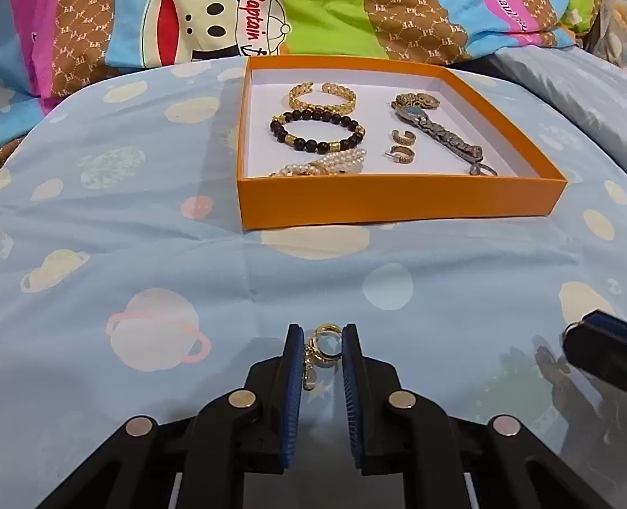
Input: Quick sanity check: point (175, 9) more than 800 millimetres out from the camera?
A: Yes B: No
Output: B
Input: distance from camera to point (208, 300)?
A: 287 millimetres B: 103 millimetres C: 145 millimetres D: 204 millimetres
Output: C
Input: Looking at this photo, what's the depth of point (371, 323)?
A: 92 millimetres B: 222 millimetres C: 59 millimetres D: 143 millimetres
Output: D
